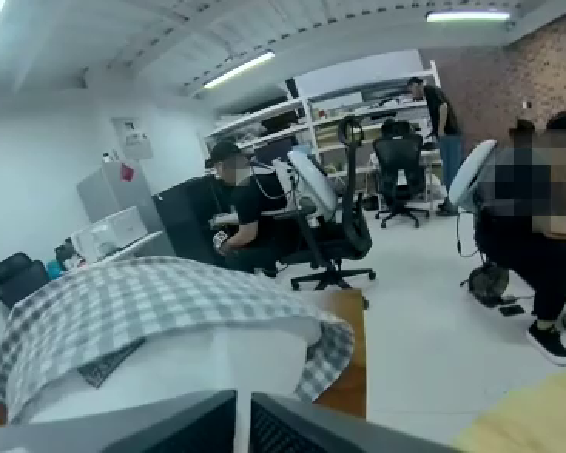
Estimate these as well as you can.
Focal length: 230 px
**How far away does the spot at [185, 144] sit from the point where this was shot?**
The photo places the spot at [185, 144] at a depth of 3.42 metres.

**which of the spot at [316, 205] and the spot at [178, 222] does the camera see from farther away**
Of the spot at [316, 205] and the spot at [178, 222], the one with the larger depth is the spot at [178, 222].

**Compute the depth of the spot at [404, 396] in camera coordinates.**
The estimated depth of the spot at [404, 396] from the camera is 0.79 metres.

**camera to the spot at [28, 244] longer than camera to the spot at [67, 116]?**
No.

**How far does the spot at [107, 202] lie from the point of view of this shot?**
From where the picture was taken, the spot at [107, 202] is about 1.80 metres away.

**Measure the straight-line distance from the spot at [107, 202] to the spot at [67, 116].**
As the crow flies, the spot at [107, 202] to the spot at [67, 116] is 1.16 metres.

